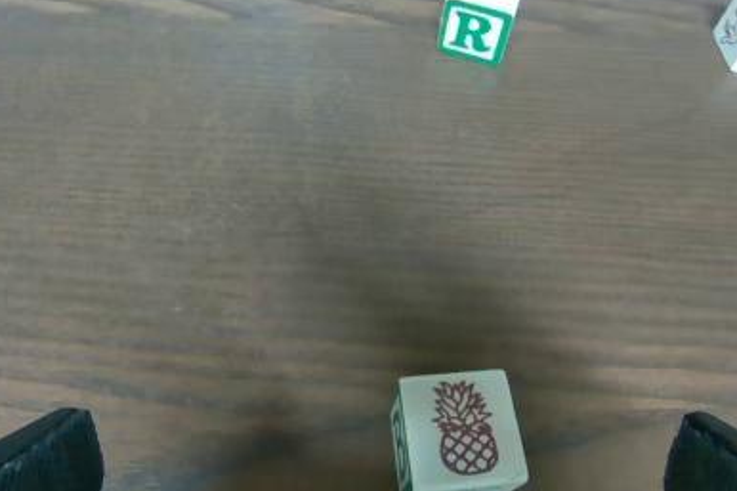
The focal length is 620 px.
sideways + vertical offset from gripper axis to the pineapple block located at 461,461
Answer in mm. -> right 21, down 50
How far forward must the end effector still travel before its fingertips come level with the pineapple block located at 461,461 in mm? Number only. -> 43
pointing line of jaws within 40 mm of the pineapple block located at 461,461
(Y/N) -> N
